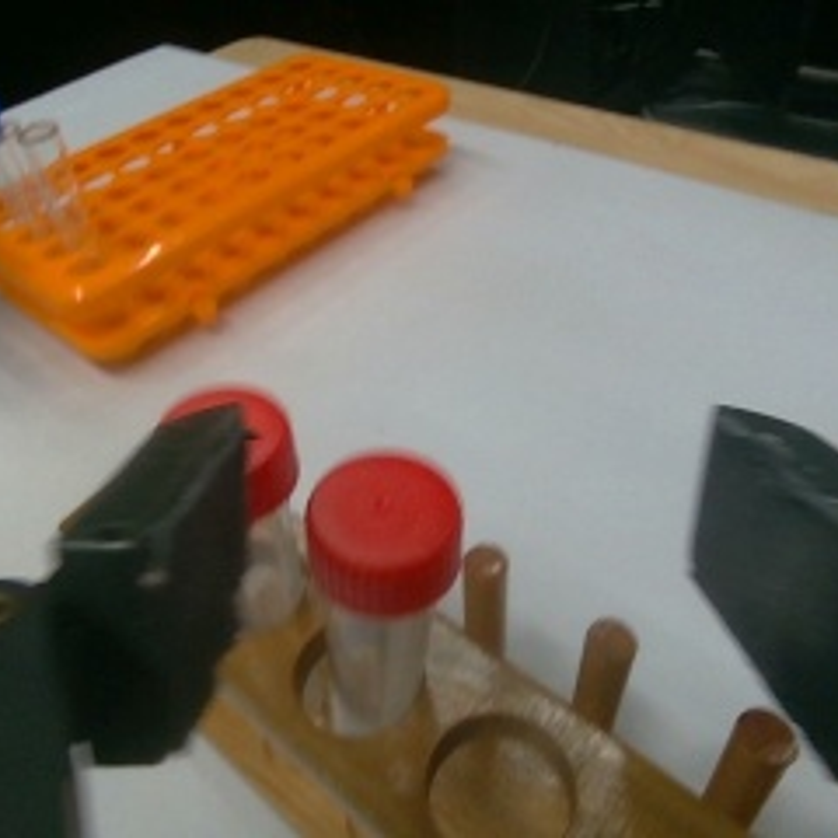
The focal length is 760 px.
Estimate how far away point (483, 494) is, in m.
0.268
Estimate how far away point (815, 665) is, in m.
0.074
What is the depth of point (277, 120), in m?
0.403
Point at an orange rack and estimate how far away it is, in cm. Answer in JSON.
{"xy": [246, 172], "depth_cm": 36.2}
